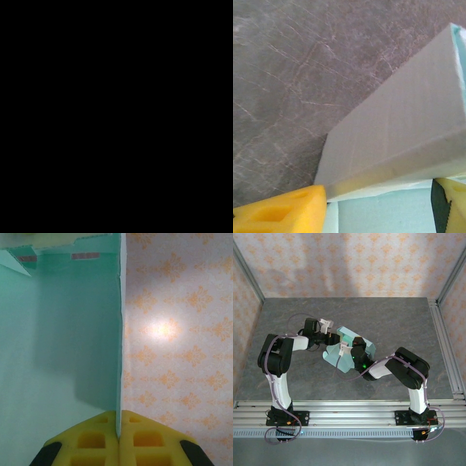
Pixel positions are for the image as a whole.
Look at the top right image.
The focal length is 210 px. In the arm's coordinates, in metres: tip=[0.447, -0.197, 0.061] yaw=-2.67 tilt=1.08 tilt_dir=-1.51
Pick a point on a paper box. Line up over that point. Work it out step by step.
Paper box: at (404, 132)
Spot straight below the gripper: (378, 189)
Error right in the image ≈ -0.012 m, ignoring height (the point only appears right of the landing spot because of the viewpoint)
Error up in the image ≈ 0.014 m
Image right, in the arm's axes = (cos(yaw), sin(yaw)) = (cos(-2.67), sin(-2.67)) = (-0.891, -0.454)
Image up, in the arm's axes = (-sin(yaw), cos(yaw)) = (0.454, -0.891)
Move = error right × image right + error up × image up = -0.012 × (-0.891, -0.454) + 0.014 × (0.454, -0.891) = (0.017, -0.007) m
New position = tip + move = (0.447, -0.197) + (0.017, -0.007) = (0.464, -0.204) m
Length of the move = √(0.017² + (-0.007)²) = 0.018 m
Lined up already (within 0.02 m)? 0.018 < 0.02, so yes
